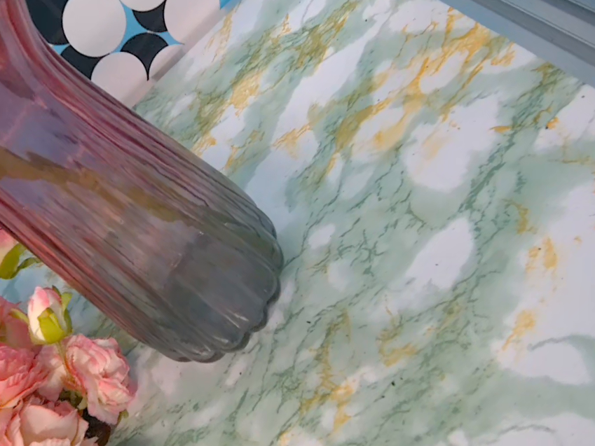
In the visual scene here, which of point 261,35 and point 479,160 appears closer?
point 479,160

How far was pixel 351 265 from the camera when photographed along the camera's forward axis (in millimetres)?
274

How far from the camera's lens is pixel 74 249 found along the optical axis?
0.177 m

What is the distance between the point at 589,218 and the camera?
250 mm

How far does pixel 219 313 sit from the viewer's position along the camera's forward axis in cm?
23.6

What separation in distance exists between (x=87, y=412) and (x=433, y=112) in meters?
0.263

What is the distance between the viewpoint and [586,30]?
0.303m

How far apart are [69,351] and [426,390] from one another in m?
0.195

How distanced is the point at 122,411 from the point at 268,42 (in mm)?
279

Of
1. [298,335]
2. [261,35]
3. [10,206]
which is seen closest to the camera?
[10,206]

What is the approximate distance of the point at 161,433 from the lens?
0.262 m

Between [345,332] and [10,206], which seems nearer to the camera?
[10,206]

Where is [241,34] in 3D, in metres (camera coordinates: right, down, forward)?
(-0.049, -0.145, 0.400)

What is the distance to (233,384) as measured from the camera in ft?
0.864

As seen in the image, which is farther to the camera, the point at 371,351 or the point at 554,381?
the point at 371,351

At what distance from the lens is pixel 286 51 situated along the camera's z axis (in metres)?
0.369

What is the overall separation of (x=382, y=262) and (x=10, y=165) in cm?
19.3

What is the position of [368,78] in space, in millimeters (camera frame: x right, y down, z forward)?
(41, -86, 331)

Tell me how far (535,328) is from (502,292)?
0.020 metres

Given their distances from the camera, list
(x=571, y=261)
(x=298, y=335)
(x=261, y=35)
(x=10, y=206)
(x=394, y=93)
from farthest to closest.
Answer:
1. (x=261, y=35)
2. (x=394, y=93)
3. (x=298, y=335)
4. (x=571, y=261)
5. (x=10, y=206)

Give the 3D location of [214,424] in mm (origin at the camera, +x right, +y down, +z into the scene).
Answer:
(-47, 107, 256)

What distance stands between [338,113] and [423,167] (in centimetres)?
6.8

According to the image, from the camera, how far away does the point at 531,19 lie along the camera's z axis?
31.6 cm
